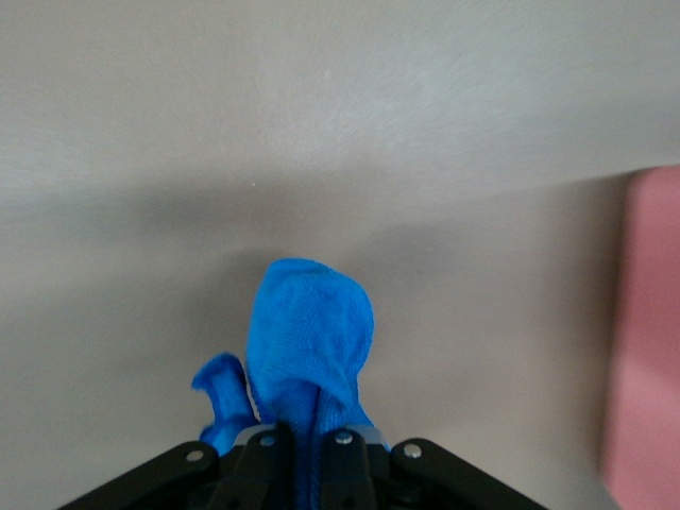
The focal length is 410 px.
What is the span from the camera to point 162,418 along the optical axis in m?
0.230

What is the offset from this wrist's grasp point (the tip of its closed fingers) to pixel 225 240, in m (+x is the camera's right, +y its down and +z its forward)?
(-0.048, -0.068, 0.044)

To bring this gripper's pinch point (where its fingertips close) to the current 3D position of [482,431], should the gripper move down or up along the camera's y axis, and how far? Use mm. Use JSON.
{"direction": "down", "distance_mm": 46}

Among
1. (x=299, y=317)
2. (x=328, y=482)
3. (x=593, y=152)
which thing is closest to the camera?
(x=328, y=482)

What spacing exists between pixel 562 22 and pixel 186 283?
224 millimetres

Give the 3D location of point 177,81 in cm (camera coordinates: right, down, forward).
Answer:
(-7.6, -8.1, 18.8)

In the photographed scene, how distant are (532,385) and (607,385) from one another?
0.153ft

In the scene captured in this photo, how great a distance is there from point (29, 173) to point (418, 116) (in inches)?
7.41

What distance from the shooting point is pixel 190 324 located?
21.8 centimetres

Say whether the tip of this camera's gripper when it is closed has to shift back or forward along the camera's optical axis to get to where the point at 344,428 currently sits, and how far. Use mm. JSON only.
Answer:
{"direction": "back", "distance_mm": 40}

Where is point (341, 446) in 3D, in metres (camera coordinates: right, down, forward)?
(0.000, 0.052, 0.113)

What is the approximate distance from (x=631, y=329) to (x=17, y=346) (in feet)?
1.096

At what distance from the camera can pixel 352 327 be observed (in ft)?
0.493

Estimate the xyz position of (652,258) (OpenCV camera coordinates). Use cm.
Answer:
(16.2, 0.1, 21.2)

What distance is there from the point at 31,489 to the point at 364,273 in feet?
0.750

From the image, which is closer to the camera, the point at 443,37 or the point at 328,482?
the point at 328,482

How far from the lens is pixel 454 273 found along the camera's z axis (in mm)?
221

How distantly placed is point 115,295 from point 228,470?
14.0 centimetres

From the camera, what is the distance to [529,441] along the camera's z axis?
251 millimetres

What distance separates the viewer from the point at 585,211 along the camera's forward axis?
217mm

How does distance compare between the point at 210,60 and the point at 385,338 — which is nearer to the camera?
the point at 210,60

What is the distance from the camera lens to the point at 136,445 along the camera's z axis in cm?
23.3

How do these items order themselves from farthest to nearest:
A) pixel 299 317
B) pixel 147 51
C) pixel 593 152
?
pixel 593 152
pixel 147 51
pixel 299 317

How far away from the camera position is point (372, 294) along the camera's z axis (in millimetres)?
221

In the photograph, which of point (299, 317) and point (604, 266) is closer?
point (299, 317)

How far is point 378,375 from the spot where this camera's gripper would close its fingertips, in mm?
75

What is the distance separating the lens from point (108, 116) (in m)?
0.190
